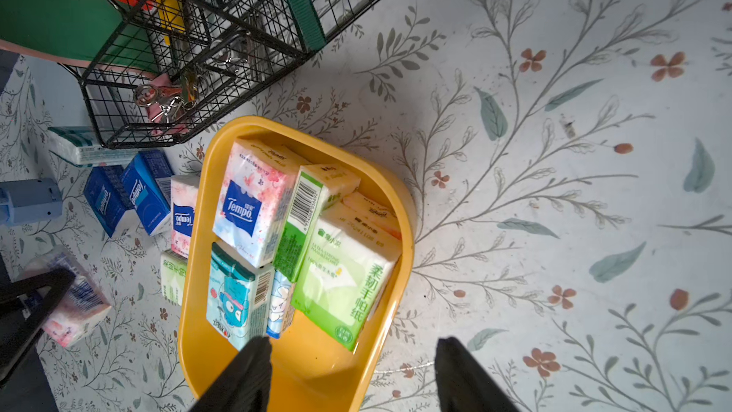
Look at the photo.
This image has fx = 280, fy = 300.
With respect to the gripper tips, the lateral displacement of the yellow tub seen at column 322, row 377 is 3.4 cm to the left.
Only counting the approach direction, the yellow tub seen at column 322, row 377 is forward of the fingertip plane by 10.7 cm.
In the camera picture, the jaws need to travel toward the yellow tub seen at column 322, row 377 by going down.
